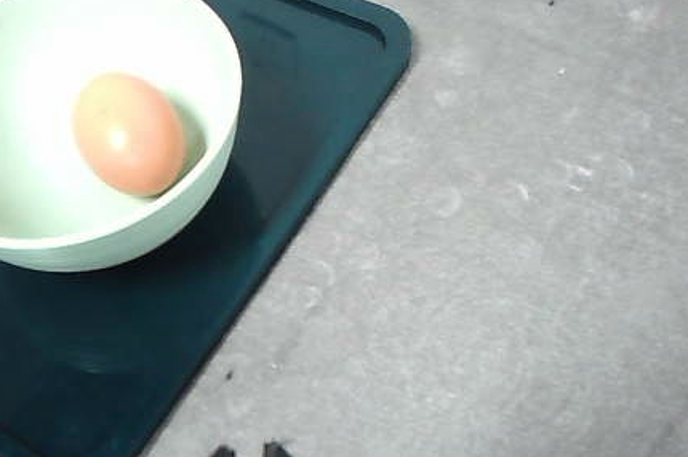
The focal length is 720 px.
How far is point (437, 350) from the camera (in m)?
0.28
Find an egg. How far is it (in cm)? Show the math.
Pixel: (128, 133)
Edge pixels: (94, 170), (166, 98)
Size in pixels = √((166 − 94)² + (170 − 98)²) = 102 px
Actual size ≈ 4.1 cm
Depth = focal length × actual size ÷ size in pixels = 720 × 4.1 ÷ 102 = 28.9 cm
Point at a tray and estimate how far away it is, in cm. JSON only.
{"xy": [53, 373], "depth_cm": 28.5}
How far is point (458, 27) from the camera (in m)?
0.35
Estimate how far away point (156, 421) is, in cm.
26.9
